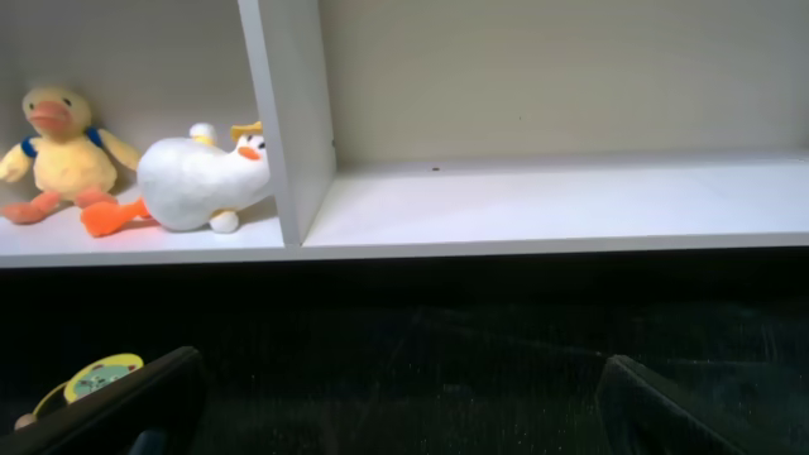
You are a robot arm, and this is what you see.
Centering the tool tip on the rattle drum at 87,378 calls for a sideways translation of 23cm to the left.
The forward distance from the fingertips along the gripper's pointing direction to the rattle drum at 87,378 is 14cm.
